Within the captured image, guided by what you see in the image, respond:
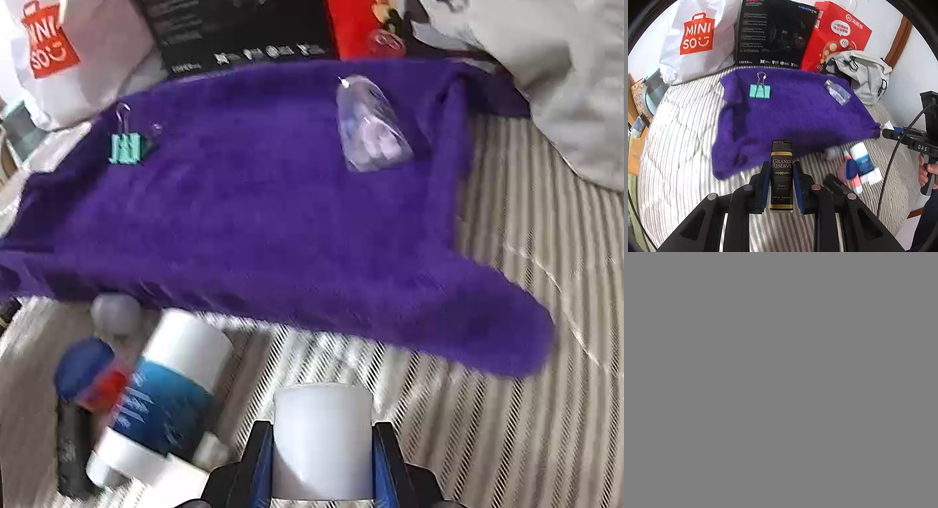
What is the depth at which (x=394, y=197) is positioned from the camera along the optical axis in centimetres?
22.7

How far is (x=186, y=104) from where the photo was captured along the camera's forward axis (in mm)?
347

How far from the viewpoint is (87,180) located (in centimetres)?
33.0

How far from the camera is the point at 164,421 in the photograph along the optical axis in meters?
0.146

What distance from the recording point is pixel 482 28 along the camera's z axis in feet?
0.646

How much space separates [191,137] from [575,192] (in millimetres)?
293

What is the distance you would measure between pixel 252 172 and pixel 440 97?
0.137 meters

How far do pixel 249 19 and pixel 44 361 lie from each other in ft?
1.166

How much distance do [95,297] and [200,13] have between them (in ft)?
1.037

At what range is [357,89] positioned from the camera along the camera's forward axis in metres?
0.257

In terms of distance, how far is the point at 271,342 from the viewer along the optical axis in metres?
0.191

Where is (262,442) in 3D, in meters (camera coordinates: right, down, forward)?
(-0.013, 0.048, 0.095)

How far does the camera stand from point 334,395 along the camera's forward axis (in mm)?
102

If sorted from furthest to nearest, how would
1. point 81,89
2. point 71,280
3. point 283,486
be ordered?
point 81,89
point 71,280
point 283,486

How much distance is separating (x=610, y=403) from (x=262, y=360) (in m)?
0.163

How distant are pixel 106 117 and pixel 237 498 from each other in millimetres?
396

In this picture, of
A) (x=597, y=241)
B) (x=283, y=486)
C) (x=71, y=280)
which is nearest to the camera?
(x=283, y=486)

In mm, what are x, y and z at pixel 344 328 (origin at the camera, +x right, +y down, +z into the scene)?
(14, 32, 170)

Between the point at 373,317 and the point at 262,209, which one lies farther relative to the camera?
the point at 262,209

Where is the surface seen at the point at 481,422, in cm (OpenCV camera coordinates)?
(6.9, 6.6, 14.4)

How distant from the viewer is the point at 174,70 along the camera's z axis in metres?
0.442

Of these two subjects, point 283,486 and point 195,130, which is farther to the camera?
point 195,130
